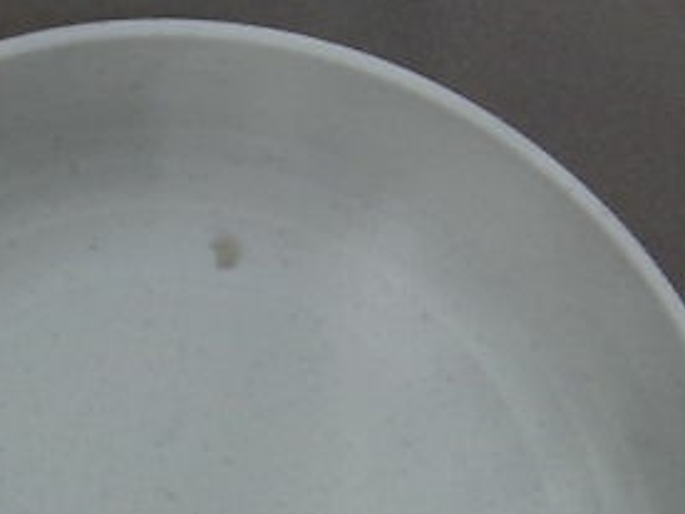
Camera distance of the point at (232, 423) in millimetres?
207
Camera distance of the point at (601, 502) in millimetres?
209
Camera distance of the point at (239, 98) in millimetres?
194
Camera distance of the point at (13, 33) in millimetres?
209
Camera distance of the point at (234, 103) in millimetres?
194
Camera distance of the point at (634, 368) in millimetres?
202
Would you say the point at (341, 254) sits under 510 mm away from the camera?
Yes
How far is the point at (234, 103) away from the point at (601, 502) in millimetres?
95
